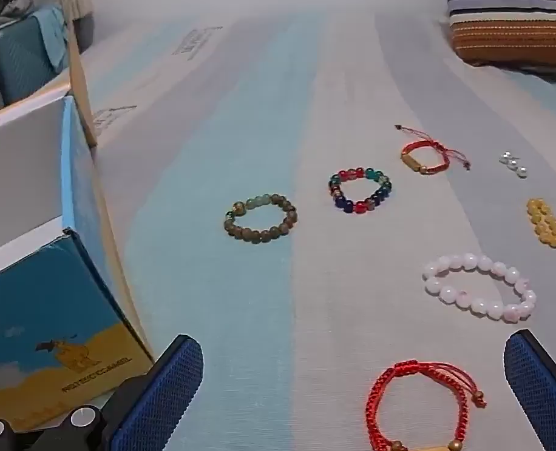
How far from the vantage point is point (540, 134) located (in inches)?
16.65

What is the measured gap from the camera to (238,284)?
26.3 cm

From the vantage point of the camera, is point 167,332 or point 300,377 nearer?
point 300,377

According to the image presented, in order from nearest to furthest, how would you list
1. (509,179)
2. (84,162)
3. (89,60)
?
(84,162), (509,179), (89,60)

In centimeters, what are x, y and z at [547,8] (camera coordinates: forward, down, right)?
(58.7, -52.4, 58.9)

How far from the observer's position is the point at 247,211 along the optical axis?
324 millimetres

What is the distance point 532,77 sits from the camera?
676 mm

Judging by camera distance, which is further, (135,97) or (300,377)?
(135,97)

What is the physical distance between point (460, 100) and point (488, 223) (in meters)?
0.350

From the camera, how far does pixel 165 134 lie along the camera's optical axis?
497 mm

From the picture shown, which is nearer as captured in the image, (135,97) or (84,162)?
(84,162)

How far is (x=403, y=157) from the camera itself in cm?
36.9

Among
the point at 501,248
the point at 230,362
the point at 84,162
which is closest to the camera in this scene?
the point at 230,362

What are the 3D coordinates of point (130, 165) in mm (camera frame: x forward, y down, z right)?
(428, -73, -182)

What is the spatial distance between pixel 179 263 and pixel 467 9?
871mm

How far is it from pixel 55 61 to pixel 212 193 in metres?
1.128

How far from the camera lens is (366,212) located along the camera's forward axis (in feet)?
1.007

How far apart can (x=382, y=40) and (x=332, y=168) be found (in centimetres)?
68.3

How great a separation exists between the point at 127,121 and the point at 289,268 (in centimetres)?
45.2

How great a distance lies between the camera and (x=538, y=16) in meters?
0.604

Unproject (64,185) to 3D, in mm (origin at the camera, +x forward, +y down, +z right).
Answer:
(176, -22, -116)

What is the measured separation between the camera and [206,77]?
0.733 metres

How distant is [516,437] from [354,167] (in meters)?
0.287
